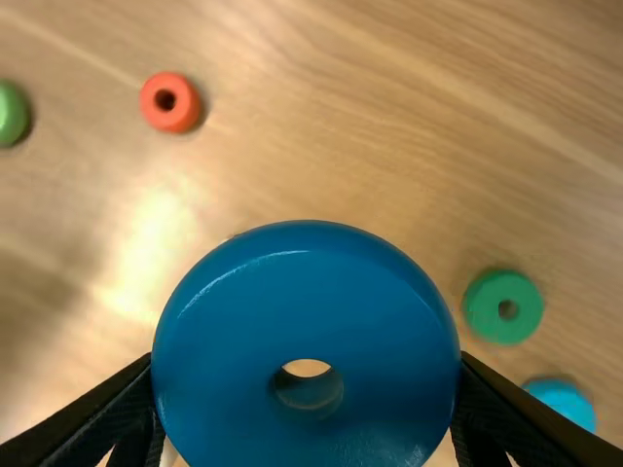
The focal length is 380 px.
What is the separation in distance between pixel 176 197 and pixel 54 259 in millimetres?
114

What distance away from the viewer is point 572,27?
283mm

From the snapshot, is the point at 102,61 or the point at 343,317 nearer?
the point at 343,317

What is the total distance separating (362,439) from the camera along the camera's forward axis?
0.259 feet

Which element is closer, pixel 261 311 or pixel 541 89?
pixel 261 311

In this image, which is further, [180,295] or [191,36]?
[191,36]

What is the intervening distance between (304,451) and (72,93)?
32.5cm

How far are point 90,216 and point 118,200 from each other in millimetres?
27

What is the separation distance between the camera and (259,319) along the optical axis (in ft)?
0.240

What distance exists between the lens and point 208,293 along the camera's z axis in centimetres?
7.2

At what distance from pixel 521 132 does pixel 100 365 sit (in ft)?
1.272

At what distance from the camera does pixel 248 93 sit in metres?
0.293

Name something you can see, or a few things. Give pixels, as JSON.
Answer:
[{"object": "dark blue ring", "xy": [307, 263]}]

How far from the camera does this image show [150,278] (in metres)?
0.306

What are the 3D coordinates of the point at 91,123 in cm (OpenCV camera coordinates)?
(-17.0, -8.9, 29.7)

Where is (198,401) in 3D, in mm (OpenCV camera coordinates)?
(-22, 34, 77)

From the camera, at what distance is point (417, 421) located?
7.8 centimetres

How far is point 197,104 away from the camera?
0.284 meters
